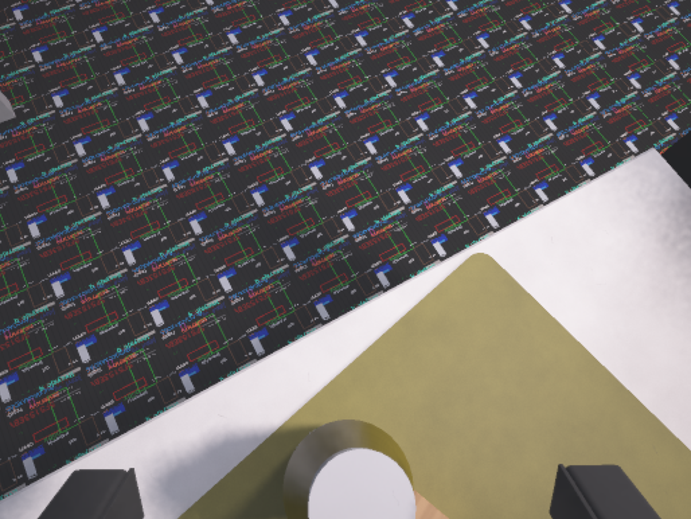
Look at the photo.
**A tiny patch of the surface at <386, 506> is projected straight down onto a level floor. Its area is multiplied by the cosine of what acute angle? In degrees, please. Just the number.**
0

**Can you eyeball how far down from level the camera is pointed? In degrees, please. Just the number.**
68

